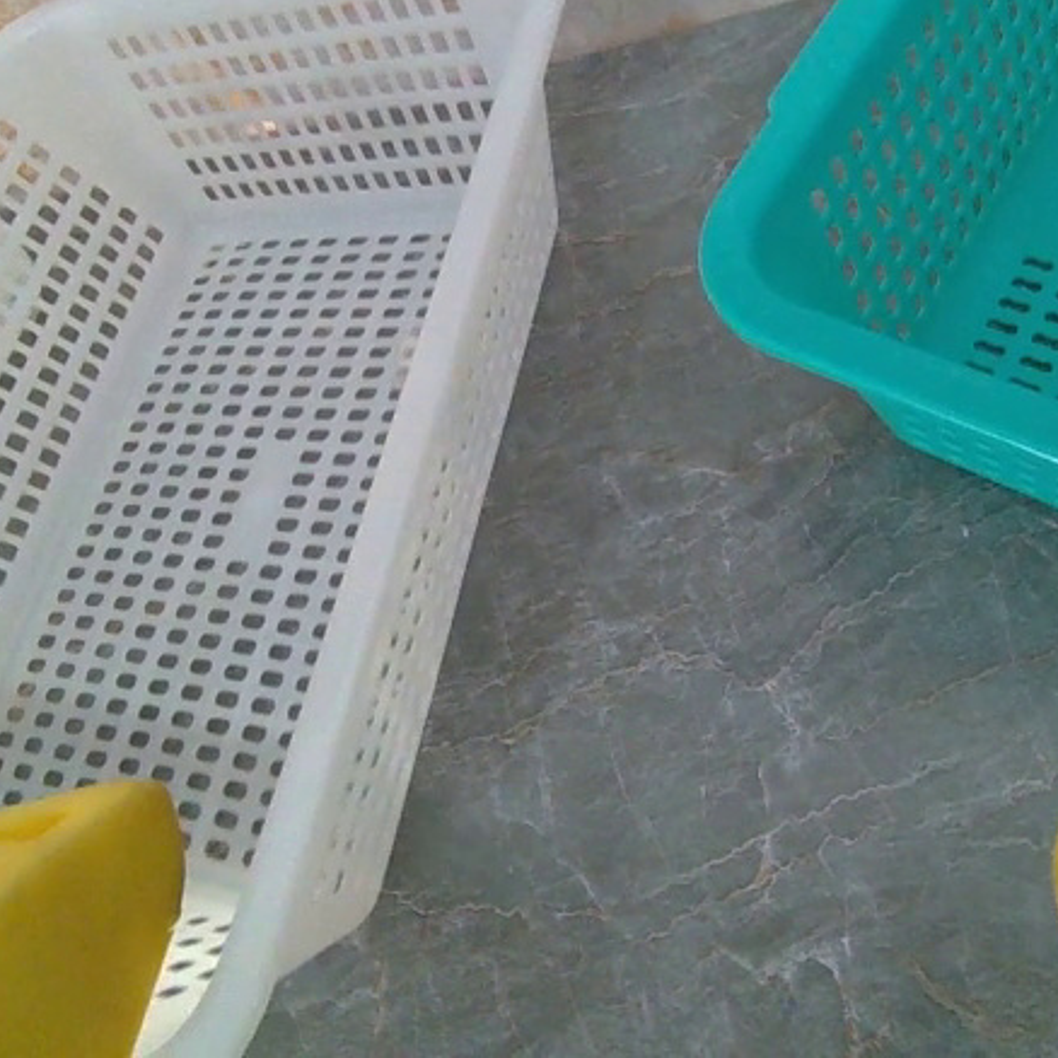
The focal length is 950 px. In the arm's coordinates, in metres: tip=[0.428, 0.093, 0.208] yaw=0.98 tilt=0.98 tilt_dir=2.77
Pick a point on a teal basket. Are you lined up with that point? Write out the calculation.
Teal basket: pixel (1049, 201)
Where the gripper would land if lowered straight down: (841, 916)
Offset right in the picture ≈ 0.096 m
Offset up in the picture ≈ 0.217 m
Picture right, in the arm's axes = (cos(yaw), sin(yaw)) = (cos(0.98), sin(0.98)) = (0.557, 0.830)
Picture up, in the arm's axes = (-sin(yaw), cos(yaw)) = (-0.830, 0.557)
Move = offset right × picture right + offset up × picture up = 0.096 × (0.557, 0.830) + 0.217 × (-0.830, 0.557) = (-0.127, 0.201) m
New position = tip + move = (0.428, 0.093) + (-0.127, 0.201) = (0.301, 0.294) m
Distance to move = √((-0.127)² + 0.201²) = 0.238 m
Lined up (within 0.02 m)? 0.238 ≥ 0.02, so no
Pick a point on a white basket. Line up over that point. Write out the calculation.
White basket: pixel (148, 537)
Where the gripper would land if lowered straight down: (841, 916)
Offset right in the picture ≈ -0.255 m
Offset up in the picture ≈ 0.141 m
Picture right, in the arm's axes = (cos(yaw), sin(yaw)) = (cos(0.98), sin(0.98)) = (0.557, 0.830)
Picture up, in the arm's axes = (-sin(yaw), cos(yaw)) = (-0.830, 0.557)
Move = offset right × picture right + offset up × picture up = -0.255 × (0.557, 0.830) + 0.141 × (-0.830, 0.557) = (-0.259, -0.133) m
New position = tip + move = (0.428, 0.093) + (-0.259, -0.133) = (0.169, -0.040) m
Distance to move = √((-0.259)² + (-0.133)²) = 0.291 m
Lined up to begin with (within 0.02 m)? 0.291 ≥ 0.02, so no
